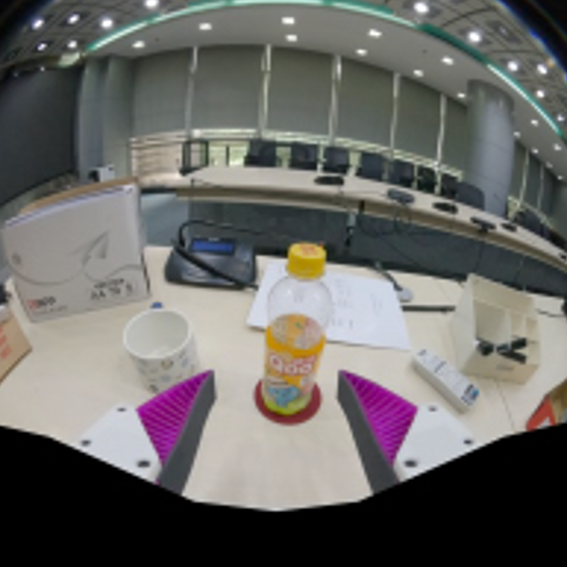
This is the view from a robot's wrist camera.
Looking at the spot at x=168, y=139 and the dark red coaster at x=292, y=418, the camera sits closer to the dark red coaster at x=292, y=418.
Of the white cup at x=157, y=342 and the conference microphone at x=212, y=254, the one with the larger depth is the conference microphone.
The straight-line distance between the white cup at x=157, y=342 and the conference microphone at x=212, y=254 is 261mm.
